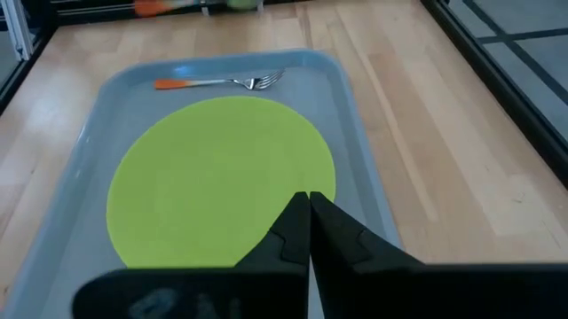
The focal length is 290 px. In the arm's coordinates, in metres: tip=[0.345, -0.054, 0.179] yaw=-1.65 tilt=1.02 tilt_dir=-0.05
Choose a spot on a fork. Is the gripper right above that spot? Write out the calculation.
Fork: at (258, 83)
Going straight down, the gripper lands at: (306, 308)
Gap right in the image ≈ -0.055 m
Gap up in the image ≈ 0.305 m
Image right, in the arm's axes = (cos(yaw), sin(yaw)) = (cos(-1.65), sin(-1.65)) = (-0.079, -0.997)
Image up, in the arm's axes = (-sin(yaw), cos(yaw)) = (0.997, -0.079)
Move = gap right × image right + gap up × image up = -0.055 × (-0.079, -0.997) + 0.305 × (0.997, -0.079) = (0.308, 0.031) m
Goal = tip + move = (0.345, -0.054) + (0.308, 0.031) = (0.653, -0.023) m
Distance to move = √(0.308² + 0.031²) = 0.310 m
Lined up (within 0.02 m)? 0.310 ≥ 0.02, so no
